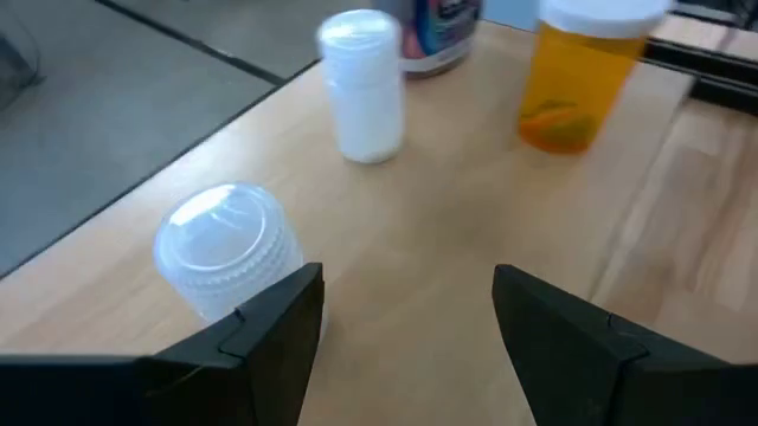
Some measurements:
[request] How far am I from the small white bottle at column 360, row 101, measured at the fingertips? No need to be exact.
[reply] Around 9 centimeters
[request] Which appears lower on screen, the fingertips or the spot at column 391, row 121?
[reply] The fingertips
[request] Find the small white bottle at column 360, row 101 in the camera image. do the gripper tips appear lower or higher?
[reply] Lower
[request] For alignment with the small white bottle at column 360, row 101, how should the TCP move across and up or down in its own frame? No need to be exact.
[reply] 2 centimeters to the left; 5 centimeters up
